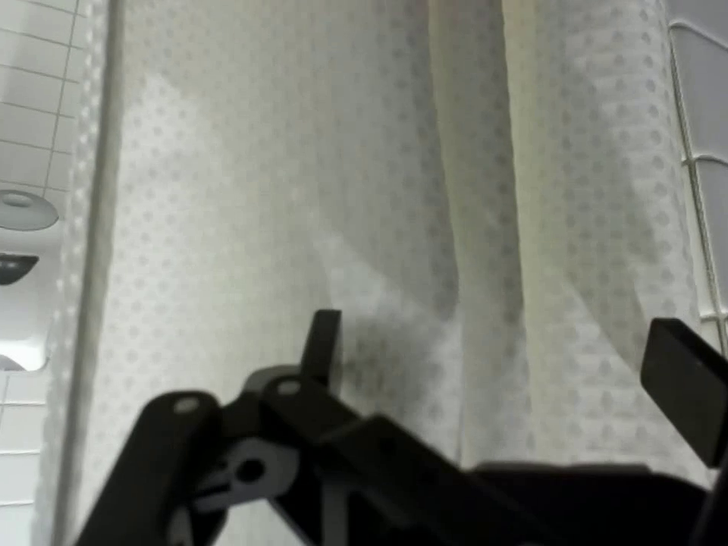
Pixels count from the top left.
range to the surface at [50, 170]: 95.8 centimeters
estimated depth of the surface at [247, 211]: 17.6 centimeters
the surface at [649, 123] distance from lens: 18.4 centimeters
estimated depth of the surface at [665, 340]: 14.5 centimeters
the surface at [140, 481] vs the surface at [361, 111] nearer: the surface at [140, 481]
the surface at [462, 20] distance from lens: 18.7 centimeters
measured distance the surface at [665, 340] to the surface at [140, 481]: 13.0 centimeters
